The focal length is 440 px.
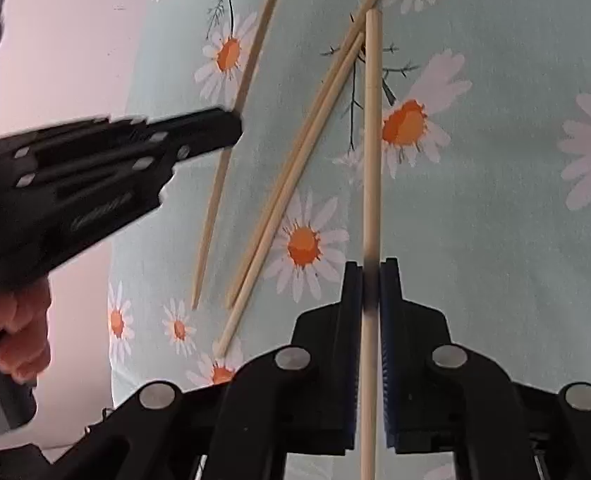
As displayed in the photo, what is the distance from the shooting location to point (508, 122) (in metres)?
0.151

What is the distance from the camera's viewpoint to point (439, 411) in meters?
0.072

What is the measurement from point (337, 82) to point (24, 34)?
1.353 m

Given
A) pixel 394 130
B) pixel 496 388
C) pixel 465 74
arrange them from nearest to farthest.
1. pixel 496 388
2. pixel 465 74
3. pixel 394 130

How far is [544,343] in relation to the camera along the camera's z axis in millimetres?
142

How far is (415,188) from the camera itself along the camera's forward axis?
176 millimetres

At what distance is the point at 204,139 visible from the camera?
20.1 centimetres

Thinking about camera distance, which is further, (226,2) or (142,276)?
(142,276)

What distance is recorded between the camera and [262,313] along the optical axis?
0.231 meters

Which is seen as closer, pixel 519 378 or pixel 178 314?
pixel 519 378

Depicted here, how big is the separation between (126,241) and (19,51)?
1.190 m

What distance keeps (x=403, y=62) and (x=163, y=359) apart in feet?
0.810

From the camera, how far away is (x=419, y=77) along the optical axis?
6.90 inches

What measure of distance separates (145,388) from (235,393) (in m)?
0.018

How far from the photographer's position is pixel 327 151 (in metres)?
0.206

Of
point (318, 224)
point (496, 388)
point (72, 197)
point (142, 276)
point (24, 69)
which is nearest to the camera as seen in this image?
point (496, 388)

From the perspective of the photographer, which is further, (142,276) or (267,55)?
(142,276)

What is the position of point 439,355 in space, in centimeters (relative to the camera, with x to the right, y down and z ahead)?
(2.8, 2.4, 8.1)

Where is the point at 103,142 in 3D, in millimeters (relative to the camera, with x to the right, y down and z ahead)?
(-99, -45, 201)

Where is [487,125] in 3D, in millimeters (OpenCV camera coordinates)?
(76, -44, 156)

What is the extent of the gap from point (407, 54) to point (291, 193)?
0.089 meters

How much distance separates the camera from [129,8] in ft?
4.359

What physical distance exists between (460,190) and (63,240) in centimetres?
15.0
